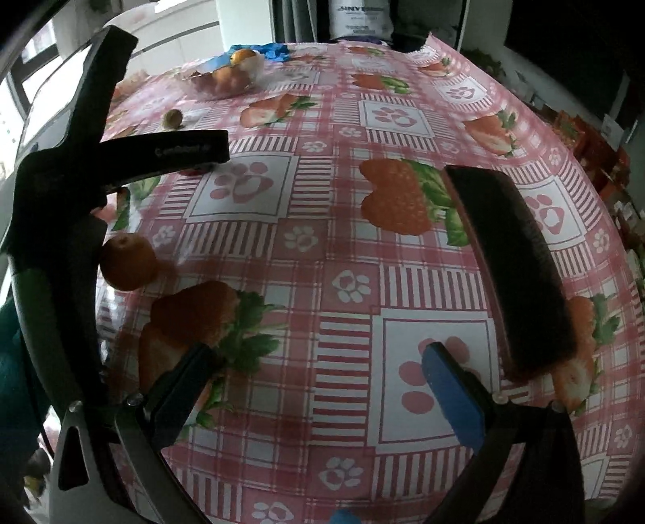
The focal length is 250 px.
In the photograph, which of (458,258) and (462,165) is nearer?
(458,258)

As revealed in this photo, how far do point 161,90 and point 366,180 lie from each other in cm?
50.8

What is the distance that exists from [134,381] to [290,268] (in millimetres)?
115

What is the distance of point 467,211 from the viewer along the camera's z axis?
0.466 feet

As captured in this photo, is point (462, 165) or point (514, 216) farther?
point (462, 165)

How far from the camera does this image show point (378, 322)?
12.1 cm

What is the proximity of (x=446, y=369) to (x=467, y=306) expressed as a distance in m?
0.056

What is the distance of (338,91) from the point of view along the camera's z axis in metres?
0.246

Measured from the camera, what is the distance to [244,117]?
0.718 feet

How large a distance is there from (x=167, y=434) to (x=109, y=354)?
0.095m

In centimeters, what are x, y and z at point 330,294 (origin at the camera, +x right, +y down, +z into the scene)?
(0.7, 1.0, 12.8)

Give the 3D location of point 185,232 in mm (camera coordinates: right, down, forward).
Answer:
(-88, -29, 149)

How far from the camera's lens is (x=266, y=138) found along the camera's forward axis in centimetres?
19.4

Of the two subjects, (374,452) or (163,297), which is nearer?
(374,452)

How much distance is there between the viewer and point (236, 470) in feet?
0.284

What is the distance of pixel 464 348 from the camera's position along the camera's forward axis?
0.368 ft

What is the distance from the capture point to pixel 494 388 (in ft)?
0.328
